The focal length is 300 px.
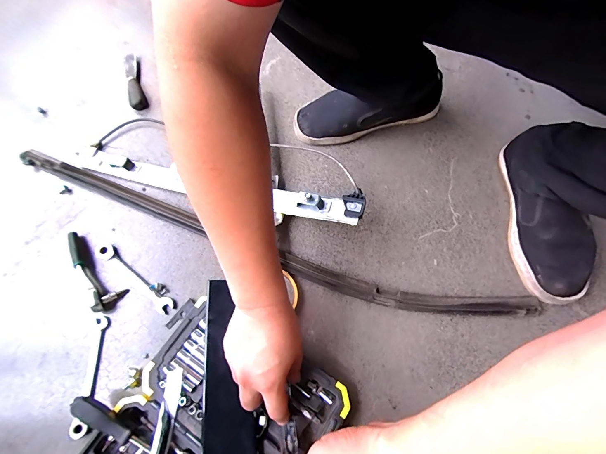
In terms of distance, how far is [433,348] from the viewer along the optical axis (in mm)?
437

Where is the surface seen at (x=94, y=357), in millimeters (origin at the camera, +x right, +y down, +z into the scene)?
(-302, 189, 433)

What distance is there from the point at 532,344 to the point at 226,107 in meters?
0.307

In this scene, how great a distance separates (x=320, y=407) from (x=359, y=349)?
0.310 ft

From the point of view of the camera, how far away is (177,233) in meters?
0.512

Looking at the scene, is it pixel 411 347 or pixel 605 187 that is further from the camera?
pixel 411 347

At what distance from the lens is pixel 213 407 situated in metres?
0.385

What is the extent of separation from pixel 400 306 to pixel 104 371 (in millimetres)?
442

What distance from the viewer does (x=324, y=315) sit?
458 mm

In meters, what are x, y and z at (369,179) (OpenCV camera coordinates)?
(0.123, -0.088, 0.550)

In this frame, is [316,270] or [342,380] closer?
[342,380]

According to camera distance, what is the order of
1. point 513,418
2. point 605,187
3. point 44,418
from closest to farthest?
1. point 513,418
2. point 605,187
3. point 44,418

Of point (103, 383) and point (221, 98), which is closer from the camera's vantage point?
point (221, 98)

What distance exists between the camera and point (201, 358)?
0.411m

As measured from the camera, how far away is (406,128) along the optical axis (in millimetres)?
589

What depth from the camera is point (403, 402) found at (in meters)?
0.413

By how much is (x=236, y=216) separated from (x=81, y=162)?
0.453 meters

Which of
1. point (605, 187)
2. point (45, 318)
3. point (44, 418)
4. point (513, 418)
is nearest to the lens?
point (513, 418)

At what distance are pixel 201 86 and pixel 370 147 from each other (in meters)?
0.409

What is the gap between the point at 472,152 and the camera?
1.849 feet

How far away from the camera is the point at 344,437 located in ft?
0.986

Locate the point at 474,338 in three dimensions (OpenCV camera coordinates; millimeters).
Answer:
(253, 164, 440)

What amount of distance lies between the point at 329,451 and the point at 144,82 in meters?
0.736
